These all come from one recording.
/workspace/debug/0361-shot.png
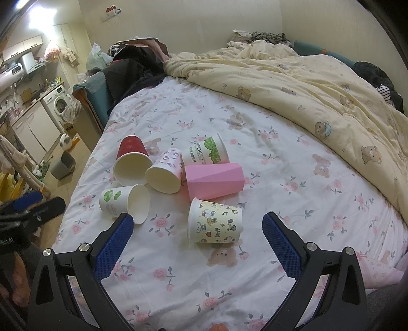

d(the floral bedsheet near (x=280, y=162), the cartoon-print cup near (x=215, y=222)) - 0.211 m
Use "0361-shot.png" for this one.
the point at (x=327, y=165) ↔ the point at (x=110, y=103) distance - 0.807 m
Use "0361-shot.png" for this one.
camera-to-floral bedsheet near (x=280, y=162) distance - 0.308 m
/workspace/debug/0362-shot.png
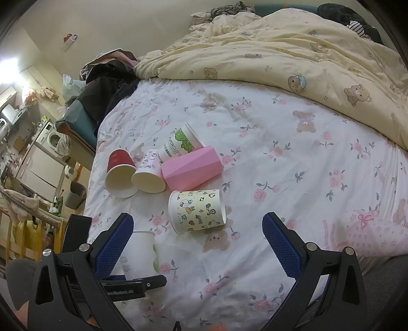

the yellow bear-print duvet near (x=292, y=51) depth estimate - 0.322 m
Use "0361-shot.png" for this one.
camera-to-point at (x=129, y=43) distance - 0.910 m
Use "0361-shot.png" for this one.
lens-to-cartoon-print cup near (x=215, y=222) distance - 0.196 m
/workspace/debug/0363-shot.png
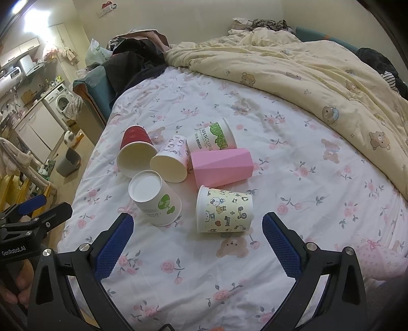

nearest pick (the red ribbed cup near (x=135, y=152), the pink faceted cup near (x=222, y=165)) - The pink faceted cup
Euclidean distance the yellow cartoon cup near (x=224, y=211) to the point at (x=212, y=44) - 1.264 m
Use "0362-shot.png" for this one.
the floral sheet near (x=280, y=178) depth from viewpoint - 0.233 m
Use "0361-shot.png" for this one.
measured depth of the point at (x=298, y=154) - 0.306 m
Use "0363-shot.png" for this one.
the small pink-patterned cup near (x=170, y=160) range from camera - 0.261 m
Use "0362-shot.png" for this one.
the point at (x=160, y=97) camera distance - 0.559 m
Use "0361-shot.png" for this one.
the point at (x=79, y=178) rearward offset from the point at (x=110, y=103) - 0.514 m
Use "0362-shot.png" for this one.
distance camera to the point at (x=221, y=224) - 0.233 m
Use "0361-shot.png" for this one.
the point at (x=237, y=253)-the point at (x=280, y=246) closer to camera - The point at (x=280, y=246)
